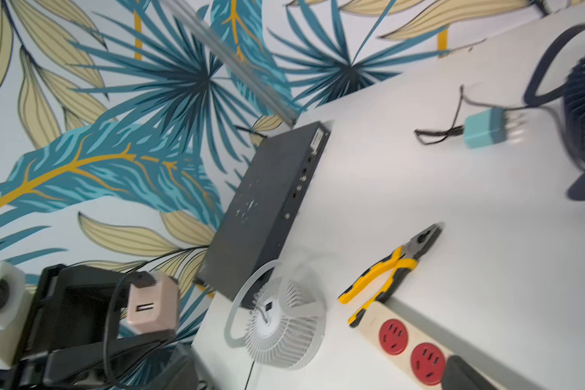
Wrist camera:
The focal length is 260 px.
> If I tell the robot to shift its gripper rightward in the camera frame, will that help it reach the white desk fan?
no
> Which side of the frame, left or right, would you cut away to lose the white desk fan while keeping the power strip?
left
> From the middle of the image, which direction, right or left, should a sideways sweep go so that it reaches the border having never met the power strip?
left
